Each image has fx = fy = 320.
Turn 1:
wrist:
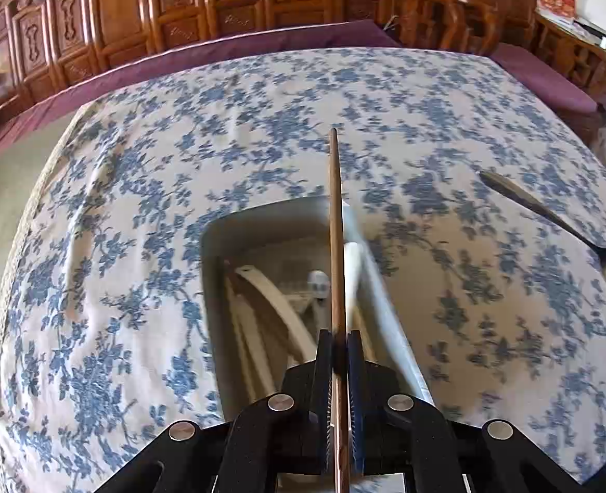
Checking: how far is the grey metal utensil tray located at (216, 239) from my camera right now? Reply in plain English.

The grey metal utensil tray located at (216, 239) appears at a camera distance of 10.1 in.

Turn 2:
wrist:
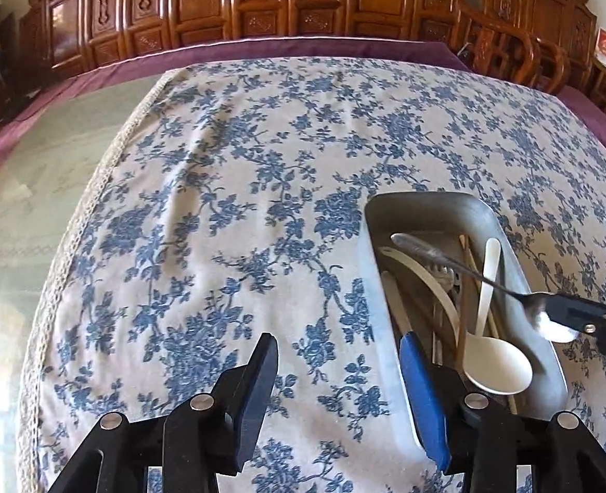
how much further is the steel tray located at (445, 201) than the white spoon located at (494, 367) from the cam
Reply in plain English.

The front-to-back separation from the white spoon located at (494, 367) back to the steel tray located at (445, 201) is 3.1 in.

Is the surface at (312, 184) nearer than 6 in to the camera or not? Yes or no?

No.

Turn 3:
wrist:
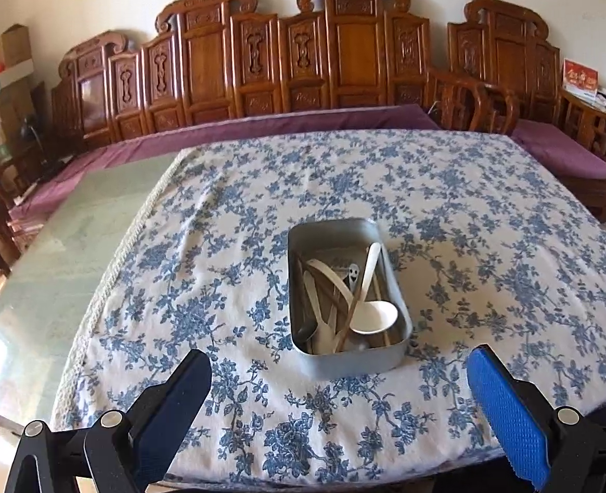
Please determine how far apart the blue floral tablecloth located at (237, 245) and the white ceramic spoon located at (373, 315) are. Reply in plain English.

The segment joining the blue floral tablecloth located at (237, 245) and the white ceramic spoon located at (373, 315) has a length of 10.1 in.

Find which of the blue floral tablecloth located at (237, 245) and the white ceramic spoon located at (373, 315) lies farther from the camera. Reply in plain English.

From the camera's viewpoint, the farther of the blue floral tablecloth located at (237, 245) and the white ceramic spoon located at (373, 315) is the blue floral tablecloth.

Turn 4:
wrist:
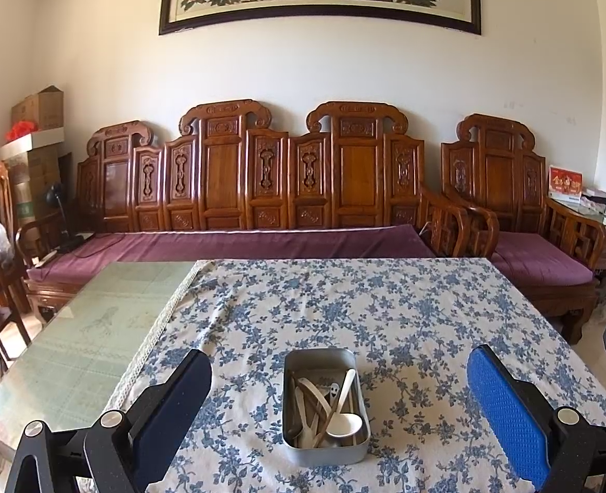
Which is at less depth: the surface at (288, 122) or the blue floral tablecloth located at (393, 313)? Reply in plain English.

From the camera's viewpoint, the closer of the surface at (288, 122) and the blue floral tablecloth located at (393, 313) is the blue floral tablecloth located at (393, 313).

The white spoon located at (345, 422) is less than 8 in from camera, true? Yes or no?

No.

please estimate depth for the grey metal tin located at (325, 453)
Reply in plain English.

The range from the camera to the grey metal tin located at (325, 453) is 14.2 in.

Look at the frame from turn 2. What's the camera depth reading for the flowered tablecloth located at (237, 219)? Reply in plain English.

Looking through the camera, the flowered tablecloth located at (237, 219) is about 12.4 in away.

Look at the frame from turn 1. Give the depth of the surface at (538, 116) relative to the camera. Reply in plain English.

The surface at (538, 116) appears at a camera distance of 17.8 in.

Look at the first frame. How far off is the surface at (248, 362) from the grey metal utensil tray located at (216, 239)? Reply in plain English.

The vector from the grey metal utensil tray located at (216, 239) to the surface at (248, 362) has a length of 3.9 in.

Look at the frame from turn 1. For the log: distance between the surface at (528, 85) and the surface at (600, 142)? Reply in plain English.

The vector from the surface at (528, 85) to the surface at (600, 142) has a length of 35.5 in.

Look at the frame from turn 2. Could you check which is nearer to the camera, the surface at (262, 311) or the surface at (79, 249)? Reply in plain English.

From the camera's viewpoint, the closer of the surface at (262, 311) and the surface at (79, 249) is the surface at (262, 311).

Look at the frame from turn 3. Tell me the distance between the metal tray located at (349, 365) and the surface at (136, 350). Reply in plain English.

The distance of the metal tray located at (349, 365) from the surface at (136, 350) is about 10.6 in.

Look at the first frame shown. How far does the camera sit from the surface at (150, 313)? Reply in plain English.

The z-distance from the camera to the surface at (150, 313) is 10.4 in.

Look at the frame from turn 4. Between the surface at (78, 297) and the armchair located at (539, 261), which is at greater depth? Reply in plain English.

When the surface at (78, 297) and the armchair located at (539, 261) are compared by camera distance, the farther is the armchair located at (539, 261).

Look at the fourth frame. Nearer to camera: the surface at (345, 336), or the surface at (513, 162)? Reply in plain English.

Of the surface at (513, 162) and the surface at (345, 336), the one nearer the lens is the surface at (345, 336).

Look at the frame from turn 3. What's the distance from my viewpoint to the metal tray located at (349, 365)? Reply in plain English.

The metal tray located at (349, 365) appears at a camera distance of 11.8 in.

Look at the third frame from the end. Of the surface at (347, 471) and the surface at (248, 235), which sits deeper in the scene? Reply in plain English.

As for the surface at (347, 471) and the surface at (248, 235), the farther away is the surface at (248, 235).

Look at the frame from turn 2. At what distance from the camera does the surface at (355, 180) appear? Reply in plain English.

The surface at (355, 180) lies at roughly 13.7 in from the camera.

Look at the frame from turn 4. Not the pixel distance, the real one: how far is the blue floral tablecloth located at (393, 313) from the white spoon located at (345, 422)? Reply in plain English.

The distance from the blue floral tablecloth located at (393, 313) to the white spoon located at (345, 422) is 14.1 in.

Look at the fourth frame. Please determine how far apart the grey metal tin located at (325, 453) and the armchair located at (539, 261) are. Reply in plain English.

In the real scene, the grey metal tin located at (325, 453) and the armchair located at (539, 261) are separated by 50.5 in, point to point.

